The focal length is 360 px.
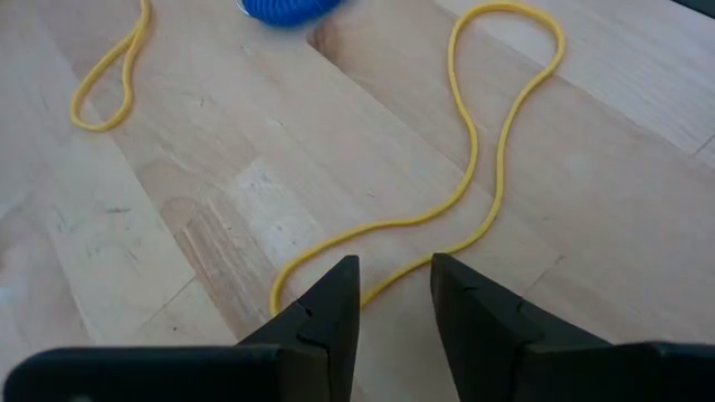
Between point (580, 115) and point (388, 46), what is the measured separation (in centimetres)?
6.5

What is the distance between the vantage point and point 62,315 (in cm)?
12.4

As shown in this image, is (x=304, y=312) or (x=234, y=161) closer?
(x=304, y=312)

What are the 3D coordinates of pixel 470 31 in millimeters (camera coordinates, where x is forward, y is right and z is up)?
(119, 36, 57)

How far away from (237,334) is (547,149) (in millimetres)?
106

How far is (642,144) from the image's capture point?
97 millimetres

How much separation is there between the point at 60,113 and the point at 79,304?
8.5 centimetres

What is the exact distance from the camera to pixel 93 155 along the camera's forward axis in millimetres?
142

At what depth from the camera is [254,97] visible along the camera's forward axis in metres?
0.13

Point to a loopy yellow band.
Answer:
(463,189)

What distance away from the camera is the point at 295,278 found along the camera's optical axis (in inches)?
4.26

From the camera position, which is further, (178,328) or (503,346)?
(178,328)

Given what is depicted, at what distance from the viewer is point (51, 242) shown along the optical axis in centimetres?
13.4

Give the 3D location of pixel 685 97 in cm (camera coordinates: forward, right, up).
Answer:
(9.8, 8.9, 2.9)

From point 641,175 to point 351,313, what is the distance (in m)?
0.08

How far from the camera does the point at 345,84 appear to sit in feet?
0.41

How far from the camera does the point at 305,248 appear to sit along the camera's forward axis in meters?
0.11

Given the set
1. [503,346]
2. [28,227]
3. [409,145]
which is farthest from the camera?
[28,227]
